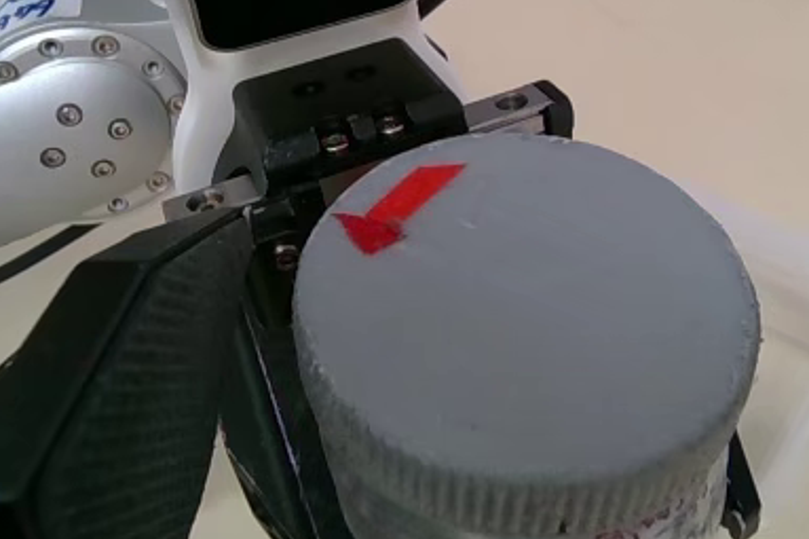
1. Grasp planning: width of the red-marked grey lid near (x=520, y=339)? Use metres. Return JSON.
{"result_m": 0.047}
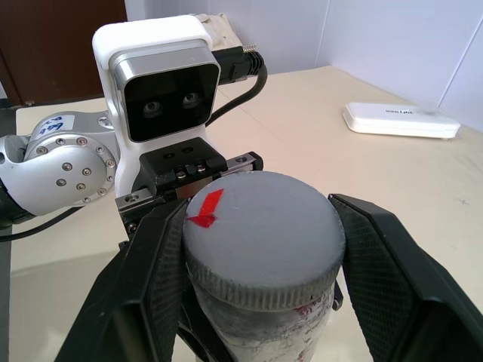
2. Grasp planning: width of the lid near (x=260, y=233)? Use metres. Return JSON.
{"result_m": 0.045}
